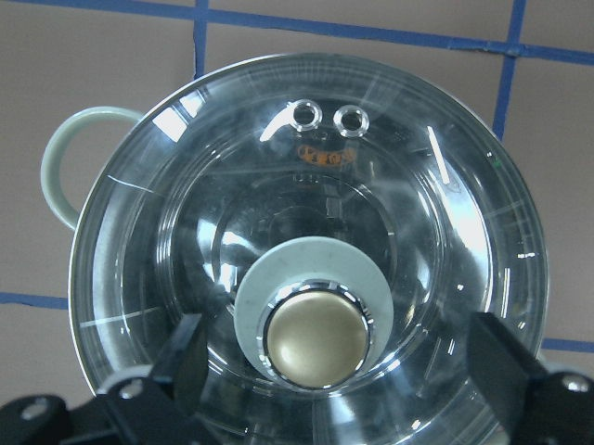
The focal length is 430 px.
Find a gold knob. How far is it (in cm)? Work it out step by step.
Pixel: (316, 336)
Edge pixels: (277, 371), (356, 306)
Size in the image = sqrt((356 - 277)**2 + (371 - 306)**2) = 102 px
Real size ~ 3.6 cm
Distance = focal length * real size / size in the image = 430 * 3.6 / 102 = 15.2 cm
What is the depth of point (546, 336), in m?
0.338
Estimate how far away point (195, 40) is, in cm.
31.6
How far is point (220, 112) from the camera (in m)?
0.189
